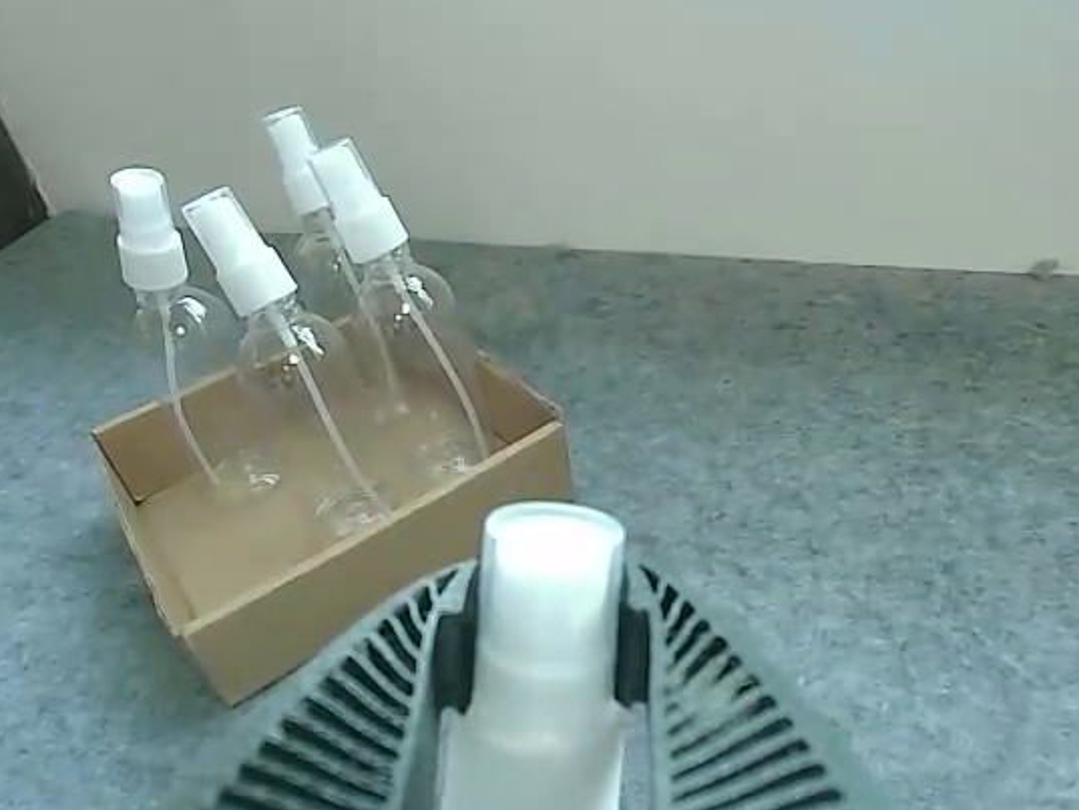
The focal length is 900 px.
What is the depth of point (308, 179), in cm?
36.7
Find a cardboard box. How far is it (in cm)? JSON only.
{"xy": [252, 610], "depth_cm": 29.7}
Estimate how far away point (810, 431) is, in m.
0.39
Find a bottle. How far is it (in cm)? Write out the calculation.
Pixel: (183, 328)
Endpoints: (119, 171), (253, 494)
Size in pixels = √((253 - 119)² + (494 - 171)²) = 350 px
Physical size ≈ 14.8 cm
Distance = focal length · physical size / size in pixels = 900 · 14.8 / 350 = 38.1 cm
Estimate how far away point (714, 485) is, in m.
0.37
